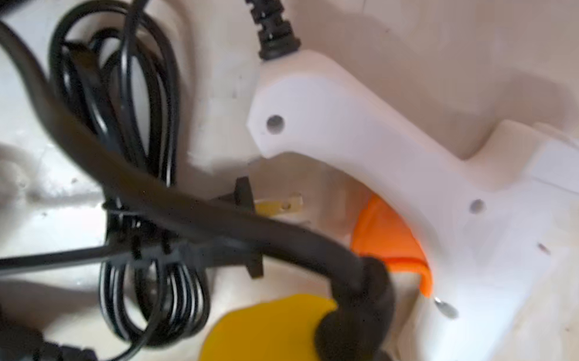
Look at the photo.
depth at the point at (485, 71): 13 cm
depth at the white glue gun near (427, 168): 11 cm
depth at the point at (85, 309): 14 cm
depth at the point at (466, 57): 13 cm
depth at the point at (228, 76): 12 cm
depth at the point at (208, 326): 15 cm
